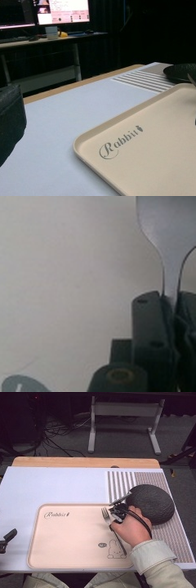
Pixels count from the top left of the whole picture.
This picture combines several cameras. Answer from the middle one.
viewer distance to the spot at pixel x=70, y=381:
14.4 cm
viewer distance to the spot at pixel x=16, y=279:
15.2 cm
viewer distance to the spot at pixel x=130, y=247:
13.8 cm
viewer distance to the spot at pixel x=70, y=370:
14.4 cm
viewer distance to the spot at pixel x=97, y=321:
14.1 cm
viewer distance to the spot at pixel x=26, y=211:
15.2 cm
